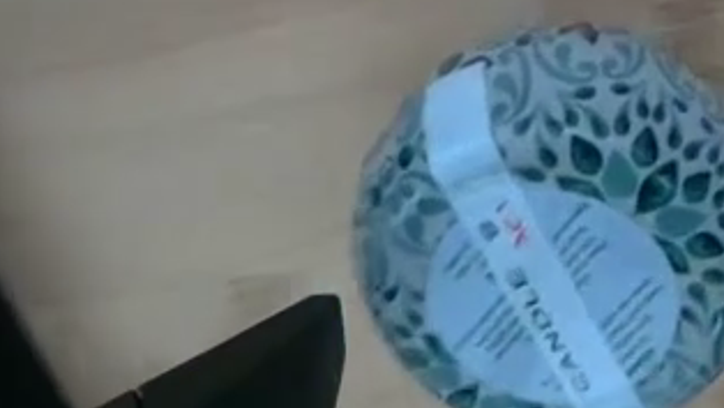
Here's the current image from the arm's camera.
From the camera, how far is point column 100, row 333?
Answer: about 202 millimeters
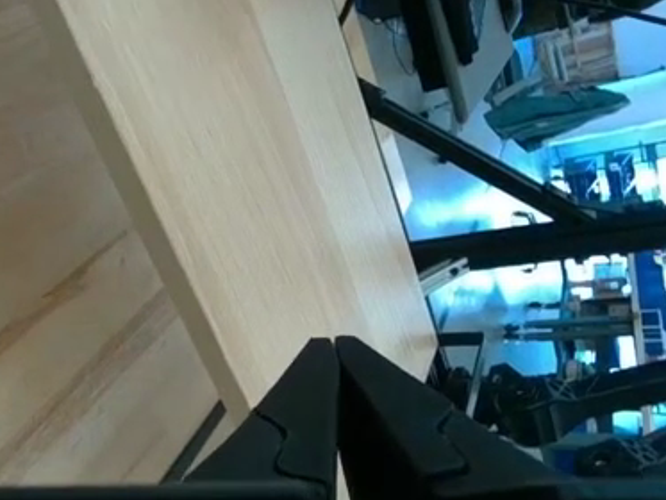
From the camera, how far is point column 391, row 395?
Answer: about 80 millimeters
